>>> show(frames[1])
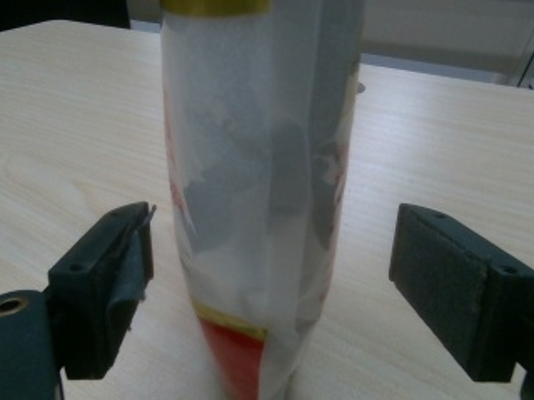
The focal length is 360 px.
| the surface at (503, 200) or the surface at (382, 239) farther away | the surface at (503, 200) |
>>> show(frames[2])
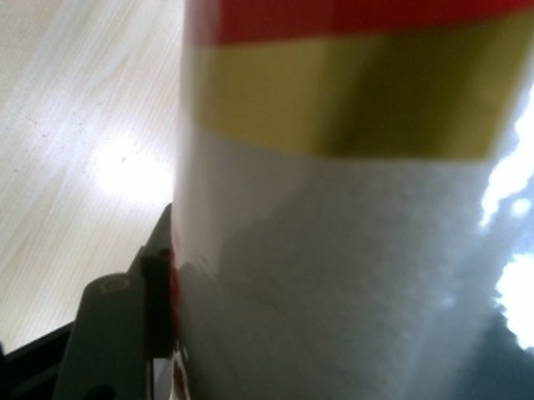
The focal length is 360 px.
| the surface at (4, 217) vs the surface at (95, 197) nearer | the surface at (4, 217) |
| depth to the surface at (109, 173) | 11.3 inches |
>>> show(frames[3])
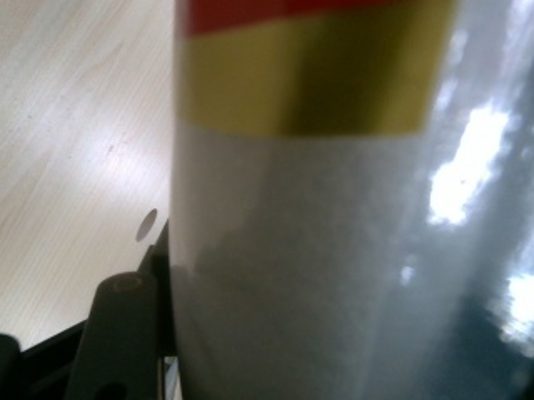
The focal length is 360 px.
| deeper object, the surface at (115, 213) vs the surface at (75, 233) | the surface at (115, 213) |
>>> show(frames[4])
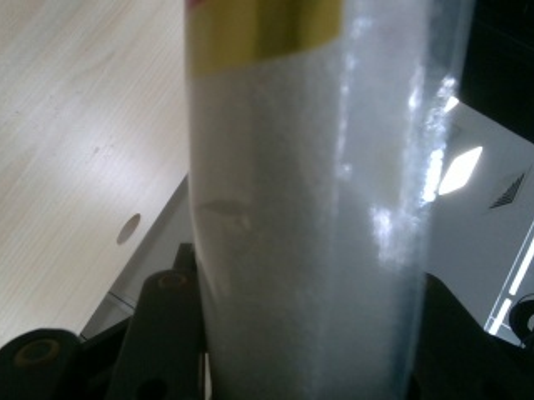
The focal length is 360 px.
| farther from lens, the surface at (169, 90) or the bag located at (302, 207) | the surface at (169, 90) |
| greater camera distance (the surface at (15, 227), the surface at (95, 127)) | the surface at (95, 127) |
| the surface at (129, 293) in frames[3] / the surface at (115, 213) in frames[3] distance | 12.9 inches |
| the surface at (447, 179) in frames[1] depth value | 10.3 inches |
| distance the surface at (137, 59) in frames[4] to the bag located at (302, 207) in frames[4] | 11.8 inches |
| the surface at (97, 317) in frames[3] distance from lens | 2.5 inches |
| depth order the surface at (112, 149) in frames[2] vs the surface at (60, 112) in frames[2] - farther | the surface at (112, 149) in frames[2] |
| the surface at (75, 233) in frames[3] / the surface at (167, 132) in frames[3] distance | 6.2 inches |
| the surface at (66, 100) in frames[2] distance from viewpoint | 8.0 inches |
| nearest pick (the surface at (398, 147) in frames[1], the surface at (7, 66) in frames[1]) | the surface at (398, 147) in frames[1] |
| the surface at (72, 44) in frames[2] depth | 7.6 inches |
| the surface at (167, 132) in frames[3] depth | 16.1 inches |
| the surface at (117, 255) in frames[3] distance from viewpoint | 17.2 inches |
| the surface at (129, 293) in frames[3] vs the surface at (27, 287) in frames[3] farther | the surface at (27, 287) in frames[3] |
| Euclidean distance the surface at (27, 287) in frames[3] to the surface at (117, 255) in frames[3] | 6.6 inches |
